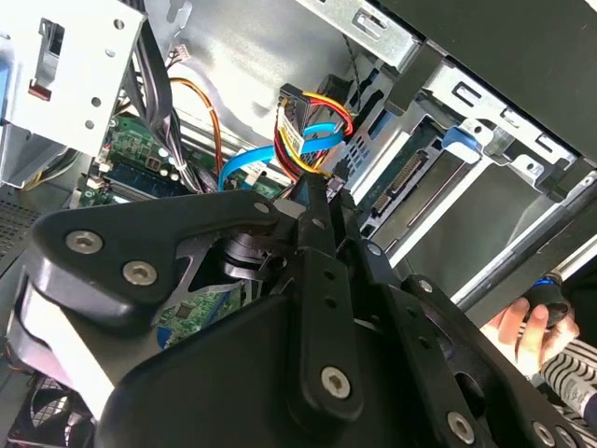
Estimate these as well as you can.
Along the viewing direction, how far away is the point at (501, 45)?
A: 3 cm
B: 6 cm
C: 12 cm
C
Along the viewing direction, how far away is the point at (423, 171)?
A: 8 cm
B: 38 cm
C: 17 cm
C
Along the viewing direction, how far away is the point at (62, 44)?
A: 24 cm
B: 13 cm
B
